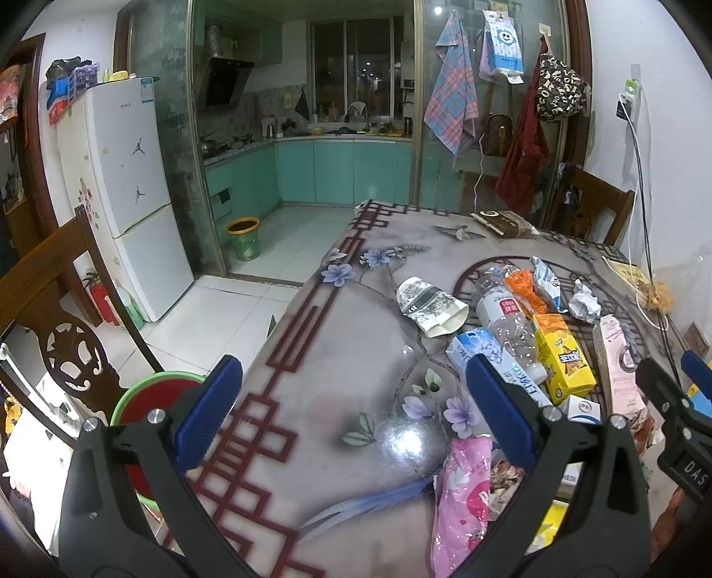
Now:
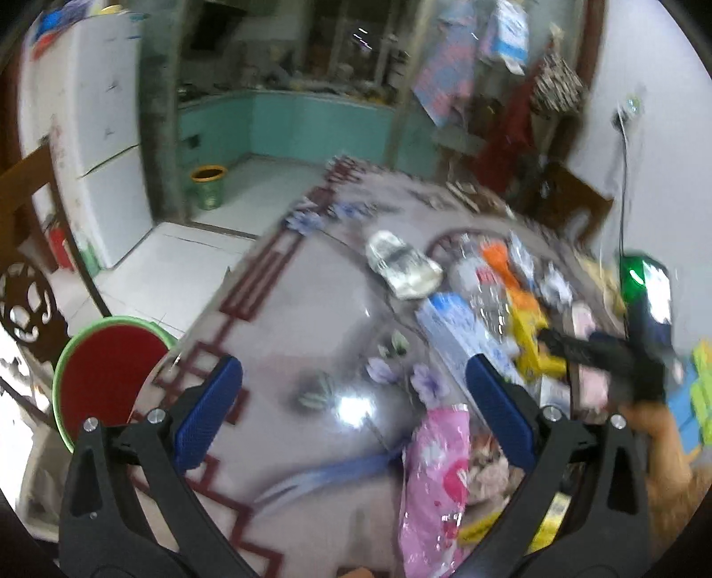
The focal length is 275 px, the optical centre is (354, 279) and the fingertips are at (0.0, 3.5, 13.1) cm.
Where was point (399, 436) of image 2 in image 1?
[433, 464]
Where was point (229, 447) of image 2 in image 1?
[279, 481]
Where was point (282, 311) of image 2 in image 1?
[323, 361]
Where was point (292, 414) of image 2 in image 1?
[335, 451]
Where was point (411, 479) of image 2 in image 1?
[441, 502]
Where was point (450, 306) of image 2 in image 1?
[477, 341]
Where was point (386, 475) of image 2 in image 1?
[422, 500]
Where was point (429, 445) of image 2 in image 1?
[454, 470]
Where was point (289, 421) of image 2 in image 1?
[333, 458]
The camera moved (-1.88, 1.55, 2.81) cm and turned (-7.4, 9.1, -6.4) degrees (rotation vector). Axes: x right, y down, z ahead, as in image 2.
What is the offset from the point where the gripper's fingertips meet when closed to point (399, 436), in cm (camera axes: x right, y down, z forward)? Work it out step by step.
Match in image 1: (433, 464)
Lens distortion: too large to triangulate
Depth by eye ≈ 21.2 cm
Right of the camera ≈ 3.9 cm
Down from the camera ≈ 13.9 cm
From the fingertips = (right, down, depth) - fingertips = (3.9, 13.9, 21.2) - (0.0, 3.5, 13.1) = (3.9, 10.4, 8.1) cm
Between the fingers? no
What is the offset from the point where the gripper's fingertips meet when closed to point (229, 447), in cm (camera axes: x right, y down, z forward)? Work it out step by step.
Match in image 1: (279, 481)
Lens distortion: too large to triangulate
Depth by eye ≈ 17.6 cm
Right of the camera ≈ -10.2 cm
Down from the camera ≈ 13.7 cm
From the fingertips = (right, down, depth) - fingertips = (-10.2, 13.7, 17.6) - (0.0, 3.5, 13.1) = (-10.2, 10.2, 4.5) cm
Between the fingers? no
